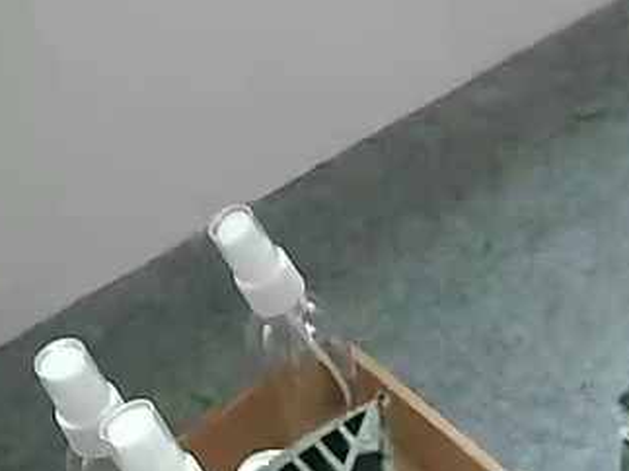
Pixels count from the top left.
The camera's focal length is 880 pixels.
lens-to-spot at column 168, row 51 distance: 19.5 in
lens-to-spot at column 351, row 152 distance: 23.3 in
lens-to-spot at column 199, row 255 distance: 21.4 in
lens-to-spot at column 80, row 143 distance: 19.4 in
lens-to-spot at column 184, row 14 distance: 19.3 in
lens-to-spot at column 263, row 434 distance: 16.3 in
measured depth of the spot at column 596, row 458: 15.0 in
